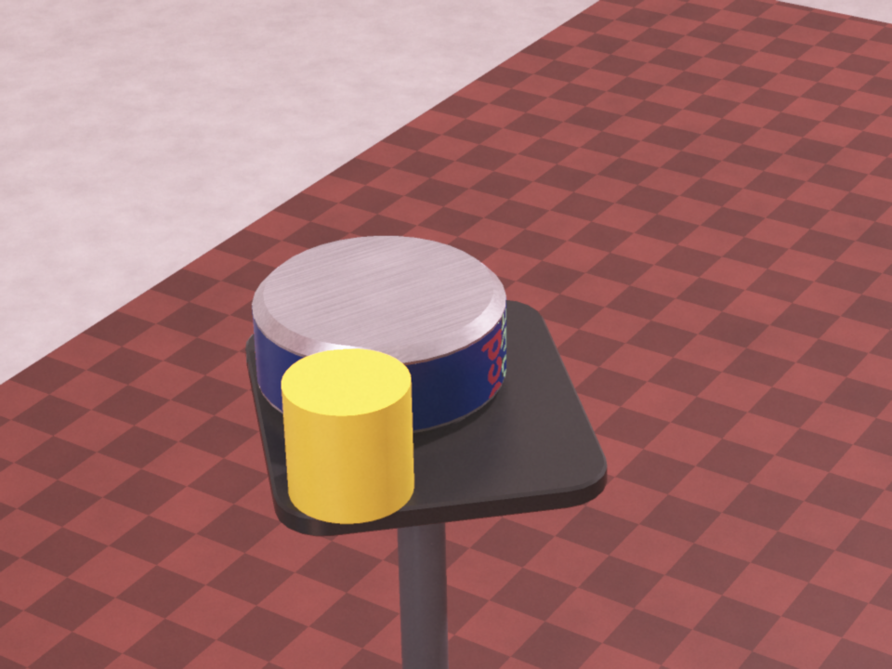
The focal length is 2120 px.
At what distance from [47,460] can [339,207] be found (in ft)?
1.01

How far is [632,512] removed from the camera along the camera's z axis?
1019 millimetres

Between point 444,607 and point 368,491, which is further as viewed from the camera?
point 444,607

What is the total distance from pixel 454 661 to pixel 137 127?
8.005ft

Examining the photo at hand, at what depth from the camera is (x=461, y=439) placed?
69.0cm

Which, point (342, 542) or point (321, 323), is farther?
point (342, 542)

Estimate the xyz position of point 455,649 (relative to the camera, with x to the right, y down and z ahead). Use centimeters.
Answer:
(0.4, 13.9, 93.1)

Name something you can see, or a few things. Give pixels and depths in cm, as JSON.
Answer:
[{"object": "cylinder", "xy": [348, 435], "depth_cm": 63.4}]

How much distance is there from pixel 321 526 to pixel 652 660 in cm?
30.7

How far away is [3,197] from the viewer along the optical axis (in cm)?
306.9

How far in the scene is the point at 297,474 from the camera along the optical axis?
65.0 cm

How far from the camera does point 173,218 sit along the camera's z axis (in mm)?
3000

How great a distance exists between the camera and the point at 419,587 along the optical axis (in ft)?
2.43

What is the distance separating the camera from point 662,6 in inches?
62.47

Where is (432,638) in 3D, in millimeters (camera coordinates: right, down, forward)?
(-5, 108, 754)

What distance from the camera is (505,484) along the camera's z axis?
66.7 cm

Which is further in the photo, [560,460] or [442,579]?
[442,579]

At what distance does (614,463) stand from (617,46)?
0.54 meters
